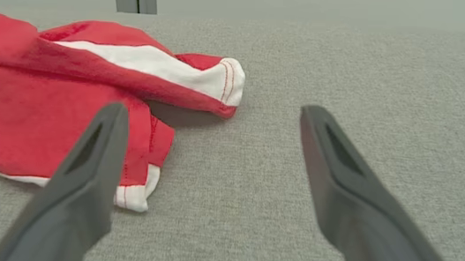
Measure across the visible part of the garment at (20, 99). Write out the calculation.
Real span ≈ 8.2 cm
Endpoints: (2, 173), (38, 32)
Span in pixels = √((38 − 2)² + (173 − 32)²) = 146 px
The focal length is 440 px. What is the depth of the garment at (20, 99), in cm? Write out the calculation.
Distance from the camera = focal length × real span / span in pixels = 440 × 8.2 / 146 = 24.7 cm
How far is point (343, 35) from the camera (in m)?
0.441
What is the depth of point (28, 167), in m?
0.240
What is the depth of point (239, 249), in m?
0.220
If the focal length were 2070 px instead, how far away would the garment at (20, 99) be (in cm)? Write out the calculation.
Distance from the camera = focal length × real span / span in pixels = 2070 × 8.2 / 146 = 116.3 cm
